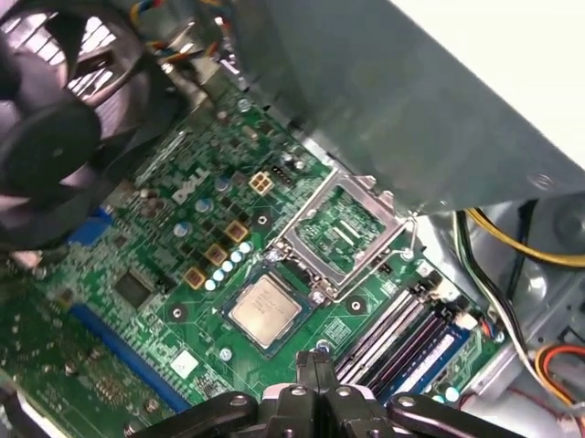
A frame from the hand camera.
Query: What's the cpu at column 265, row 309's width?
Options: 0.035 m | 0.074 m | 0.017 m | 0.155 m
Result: 0.035 m
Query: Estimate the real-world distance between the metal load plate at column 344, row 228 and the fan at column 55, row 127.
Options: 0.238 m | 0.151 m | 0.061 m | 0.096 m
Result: 0.151 m
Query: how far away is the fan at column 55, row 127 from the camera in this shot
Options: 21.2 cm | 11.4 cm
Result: 11.4 cm
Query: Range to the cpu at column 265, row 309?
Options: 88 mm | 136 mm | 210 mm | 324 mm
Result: 210 mm
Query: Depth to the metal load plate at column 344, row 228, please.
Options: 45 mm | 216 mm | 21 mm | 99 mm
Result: 216 mm
